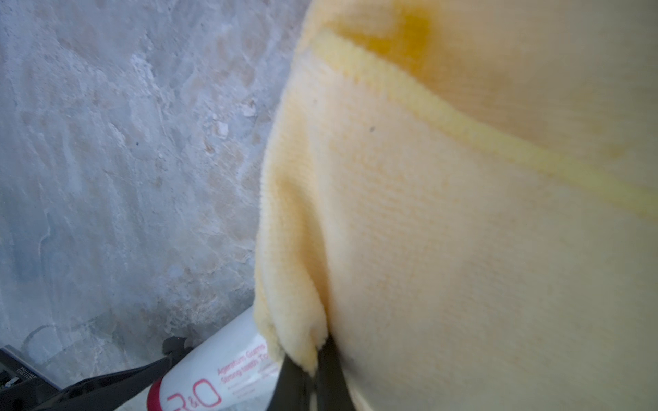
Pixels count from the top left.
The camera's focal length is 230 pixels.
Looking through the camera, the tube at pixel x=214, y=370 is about 4.6 inches away.
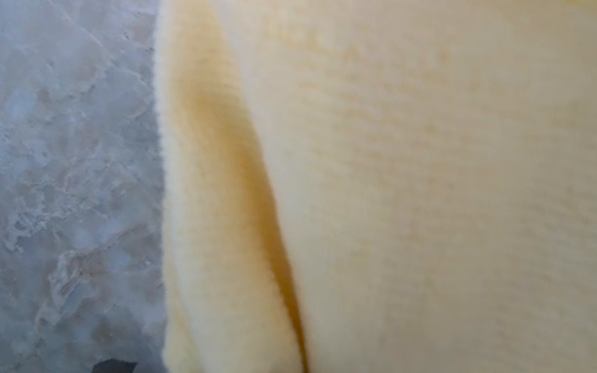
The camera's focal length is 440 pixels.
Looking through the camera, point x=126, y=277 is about 5.6 inches away.
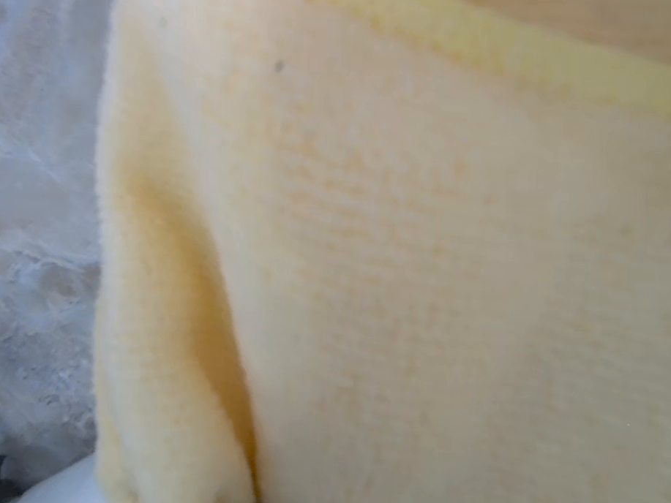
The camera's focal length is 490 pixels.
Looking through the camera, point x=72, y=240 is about 4.2 inches away.
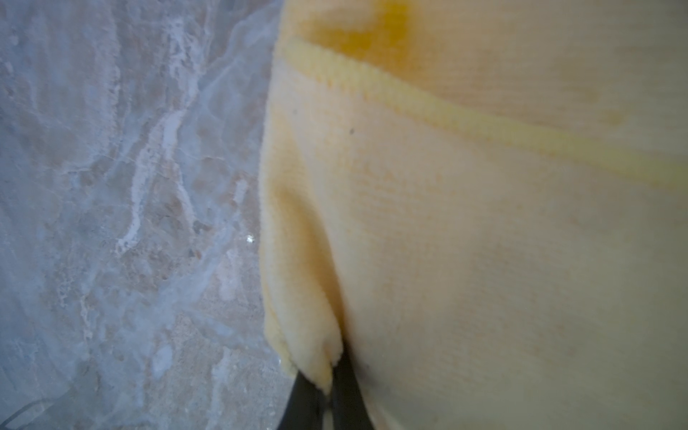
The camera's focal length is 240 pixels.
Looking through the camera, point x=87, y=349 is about 7.2 inches away.
